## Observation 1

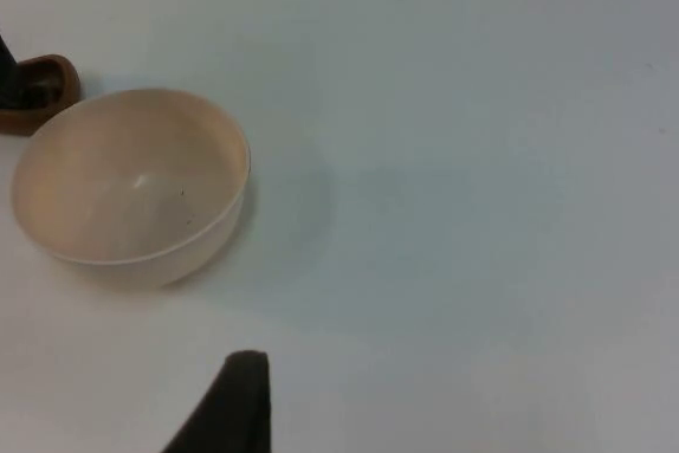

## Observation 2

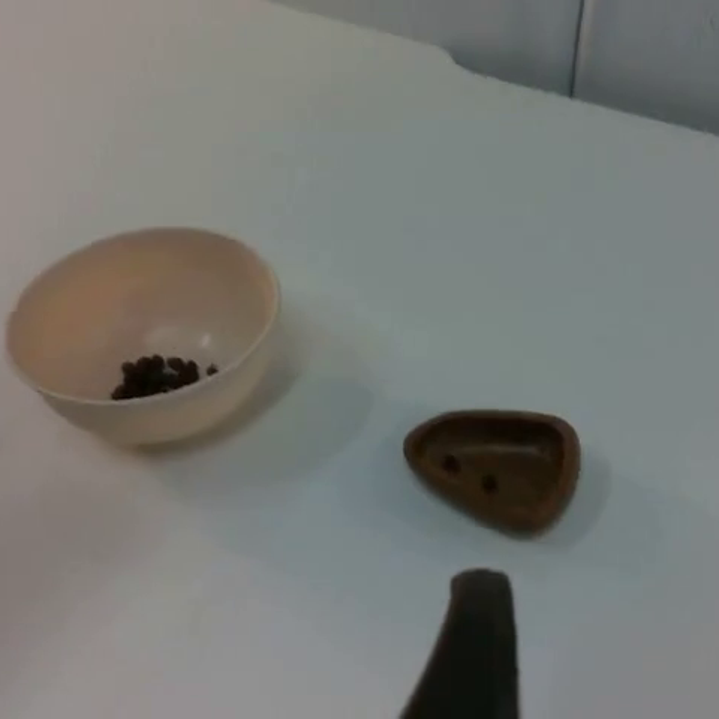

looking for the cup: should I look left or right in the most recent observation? right
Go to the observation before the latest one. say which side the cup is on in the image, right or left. left
